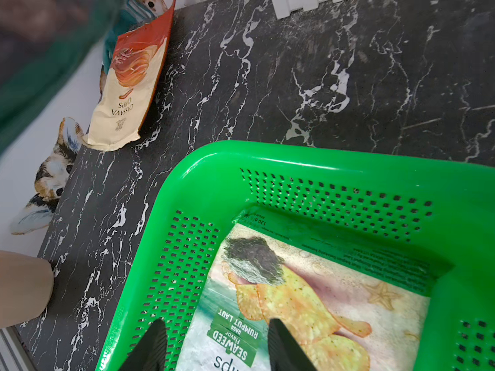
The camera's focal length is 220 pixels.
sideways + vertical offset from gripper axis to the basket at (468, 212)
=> 134 millimeters right, then 30 millimeters up
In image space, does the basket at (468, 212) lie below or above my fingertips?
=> above
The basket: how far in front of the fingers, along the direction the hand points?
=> 44 millimeters
